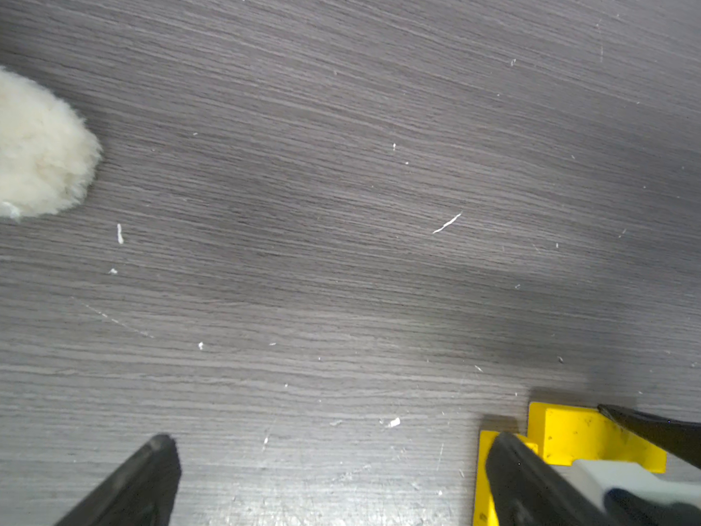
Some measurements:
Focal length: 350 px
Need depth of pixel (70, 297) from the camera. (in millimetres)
159 mm

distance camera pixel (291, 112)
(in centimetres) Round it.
20 cm

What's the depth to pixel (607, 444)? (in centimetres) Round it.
22 cm

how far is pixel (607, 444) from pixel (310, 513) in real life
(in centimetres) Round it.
18 cm

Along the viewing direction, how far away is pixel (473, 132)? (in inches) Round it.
9 in

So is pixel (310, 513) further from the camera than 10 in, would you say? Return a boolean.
false

